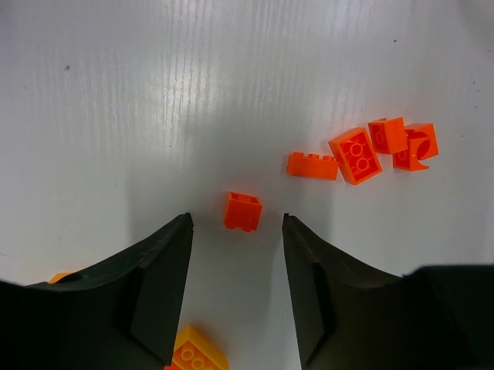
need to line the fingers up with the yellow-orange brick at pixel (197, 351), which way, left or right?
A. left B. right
A
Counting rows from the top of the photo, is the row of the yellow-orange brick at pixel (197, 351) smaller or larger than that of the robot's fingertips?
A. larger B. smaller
A
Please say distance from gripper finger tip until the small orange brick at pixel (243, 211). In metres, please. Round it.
0.01 m
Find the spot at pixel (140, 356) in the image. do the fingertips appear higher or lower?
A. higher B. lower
A
